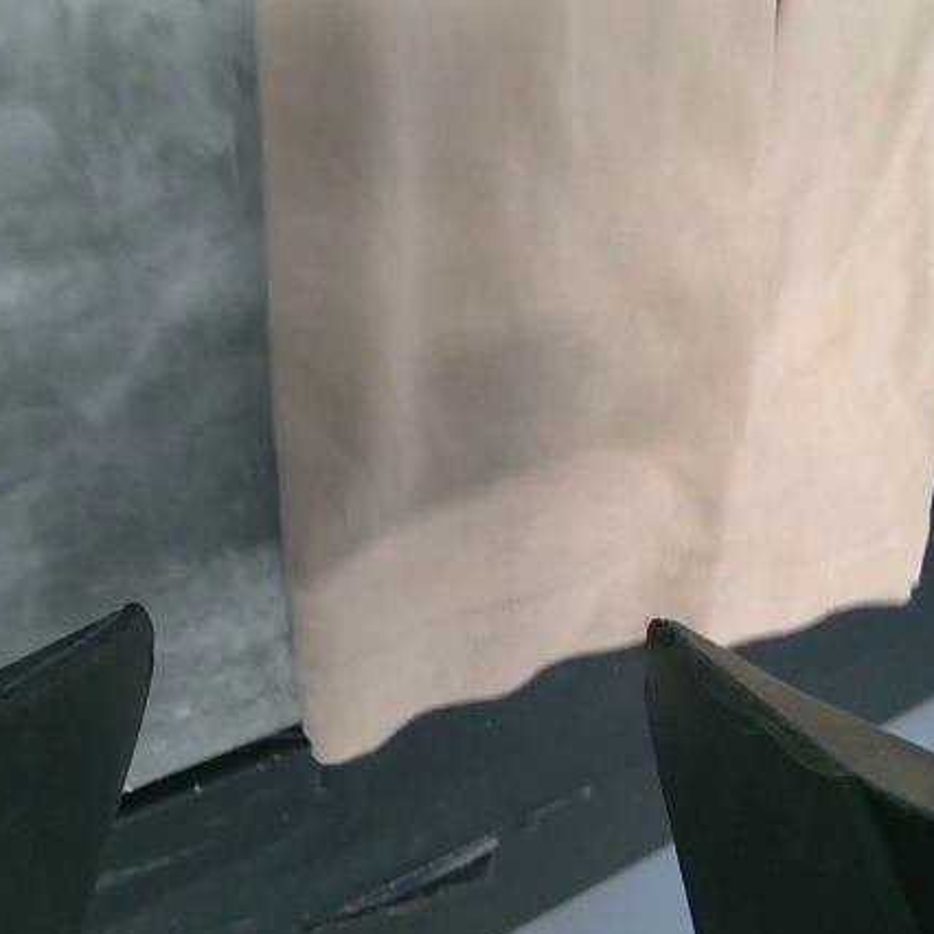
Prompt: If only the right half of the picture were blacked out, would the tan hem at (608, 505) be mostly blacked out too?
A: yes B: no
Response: A

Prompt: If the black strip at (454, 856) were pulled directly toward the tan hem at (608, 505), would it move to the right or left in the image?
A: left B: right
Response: B

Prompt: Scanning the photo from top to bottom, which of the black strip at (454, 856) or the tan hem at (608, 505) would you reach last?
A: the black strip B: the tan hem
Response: A

